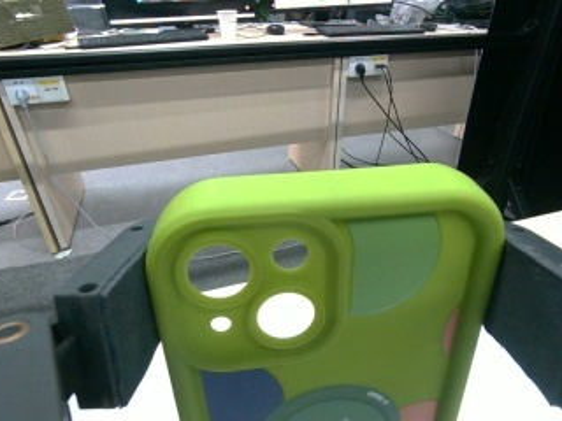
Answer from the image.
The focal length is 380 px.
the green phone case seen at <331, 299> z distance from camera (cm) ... 8.5
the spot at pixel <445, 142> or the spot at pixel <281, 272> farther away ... spot at pixel <445, 142>
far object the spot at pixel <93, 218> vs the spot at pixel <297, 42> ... spot at pixel <93, 218>
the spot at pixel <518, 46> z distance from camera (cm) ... 115.1
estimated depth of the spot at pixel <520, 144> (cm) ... 129.0
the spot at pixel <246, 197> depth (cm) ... 7.8
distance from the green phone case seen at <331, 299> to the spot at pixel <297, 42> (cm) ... 99.4
